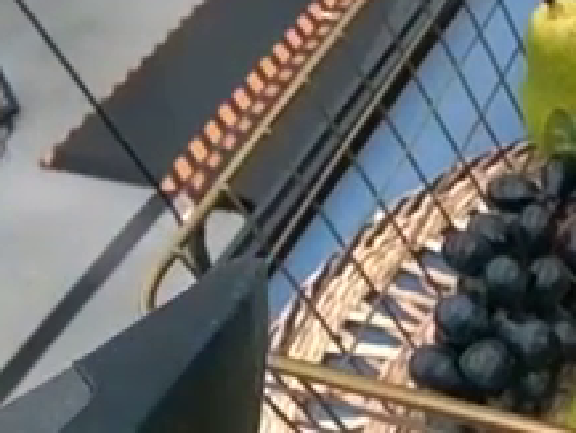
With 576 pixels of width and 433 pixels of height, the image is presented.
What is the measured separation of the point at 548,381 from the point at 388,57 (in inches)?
10.15

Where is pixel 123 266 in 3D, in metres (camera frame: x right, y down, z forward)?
(-0.341, 0.103, 1.862)

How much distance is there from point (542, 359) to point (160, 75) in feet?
7.015

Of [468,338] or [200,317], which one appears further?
[468,338]

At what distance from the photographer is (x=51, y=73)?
2.654 meters

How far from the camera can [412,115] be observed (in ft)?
1.588

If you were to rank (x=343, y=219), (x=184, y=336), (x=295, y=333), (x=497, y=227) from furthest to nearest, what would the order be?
(x=343, y=219) > (x=295, y=333) > (x=497, y=227) > (x=184, y=336)

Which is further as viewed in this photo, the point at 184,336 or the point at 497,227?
the point at 497,227

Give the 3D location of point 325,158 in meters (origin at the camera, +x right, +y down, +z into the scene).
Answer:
(0.021, -0.032, 0.461)

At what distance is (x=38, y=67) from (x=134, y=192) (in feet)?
2.928

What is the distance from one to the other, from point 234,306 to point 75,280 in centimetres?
186.0

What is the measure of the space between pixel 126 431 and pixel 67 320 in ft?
5.917

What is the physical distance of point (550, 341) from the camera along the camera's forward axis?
11.72 inches

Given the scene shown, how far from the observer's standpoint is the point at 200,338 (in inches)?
3.33

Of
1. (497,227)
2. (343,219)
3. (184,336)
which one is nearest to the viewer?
(184,336)

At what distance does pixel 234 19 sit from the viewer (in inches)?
95.27

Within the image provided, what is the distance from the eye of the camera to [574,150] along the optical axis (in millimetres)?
346

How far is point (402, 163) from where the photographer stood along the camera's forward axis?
1.497ft

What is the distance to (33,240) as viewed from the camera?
206.0cm

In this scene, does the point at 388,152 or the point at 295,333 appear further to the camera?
the point at 388,152

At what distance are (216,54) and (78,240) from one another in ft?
2.124

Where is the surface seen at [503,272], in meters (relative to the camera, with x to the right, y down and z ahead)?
(0.076, 0.020, 0.301)

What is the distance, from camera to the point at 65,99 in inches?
98.32
